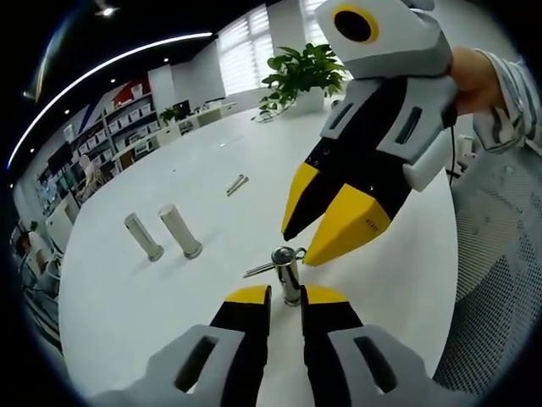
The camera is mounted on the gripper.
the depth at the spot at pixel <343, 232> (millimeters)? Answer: 77
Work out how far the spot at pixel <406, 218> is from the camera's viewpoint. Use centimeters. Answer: 18.4
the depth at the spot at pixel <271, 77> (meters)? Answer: 0.658
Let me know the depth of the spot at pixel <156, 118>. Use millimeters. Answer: 3448
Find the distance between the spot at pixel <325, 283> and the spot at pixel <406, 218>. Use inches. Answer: 5.2
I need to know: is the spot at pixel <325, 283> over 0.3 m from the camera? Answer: Nope
